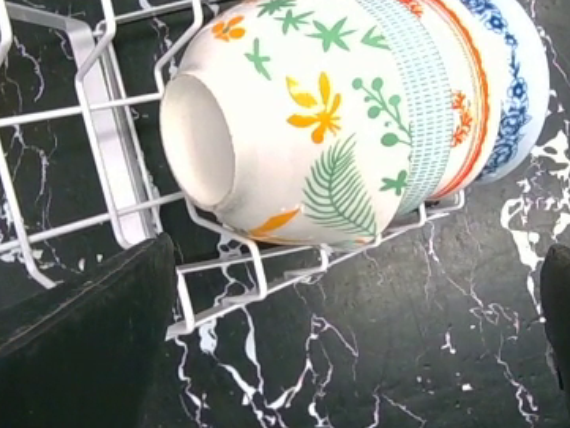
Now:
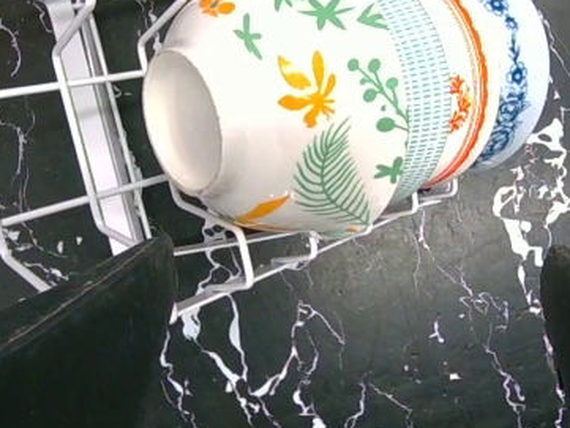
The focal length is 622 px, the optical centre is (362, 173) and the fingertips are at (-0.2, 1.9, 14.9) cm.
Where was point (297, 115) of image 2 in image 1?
[305, 132]
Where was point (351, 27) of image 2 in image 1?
[355, 48]
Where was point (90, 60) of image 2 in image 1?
[109, 85]
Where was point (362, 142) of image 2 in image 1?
[367, 157]
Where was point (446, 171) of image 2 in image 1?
[451, 183]
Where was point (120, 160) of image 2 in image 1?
[138, 179]
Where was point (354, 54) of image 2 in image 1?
[358, 73]
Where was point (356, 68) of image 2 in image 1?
[360, 87]
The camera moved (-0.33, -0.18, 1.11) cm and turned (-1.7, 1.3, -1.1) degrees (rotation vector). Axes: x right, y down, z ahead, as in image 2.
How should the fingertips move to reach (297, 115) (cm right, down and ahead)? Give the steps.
Same point in image 1: (305, 132)
Lens distortion: small
Corrected for the turn = (305, 132) rotated by (1.7, -1.3, 1.1) degrees = (292, 112)
Disparity in x = 292 - 297 = -5 px, too small to triangulate
Estimated depth ≈ 20.2 cm
Right of the camera = (x - centre x) · depth / focal length = (297 - 362) · 20.2 / 622 = -2.1 cm
Down from the camera = (y - centre y) · depth / focal length = (115 - 173) · 20.2 / 622 = -1.9 cm
From the fingertips = (right, down, depth) - fingertips = (-2.1, -1.9, 20.2) - (-0.2, 1.9, 14.9) = (-1.9, -3.8, 5.3) cm
Would the fingertips close on that exact spot? no
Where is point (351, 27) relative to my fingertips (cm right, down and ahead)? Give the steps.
Same point in image 1: (355, 48)
Lens distortion: small
Corrected for the turn = (355, 48) rotated by (1.7, -1.3, 1.1) degrees = (343, 28)
Disparity in x = 343 - 351 = -8 px, too small to triangulate
Estimated depth ≈ 21.0 cm
Right of the camera = (x - centre x) · depth / focal length = (351 - 362) · 21.0 / 622 = -0.4 cm
Down from the camera = (y - centre y) · depth / focal length = (27 - 173) · 21.0 / 622 = -4.9 cm
From the fingertips = (right, down, depth) - fingertips = (-0.4, -4.9, 21.0) - (-0.2, 1.9, 14.9) = (-0.2, -6.8, 6.1) cm
Would the fingertips close on that exact spot? no
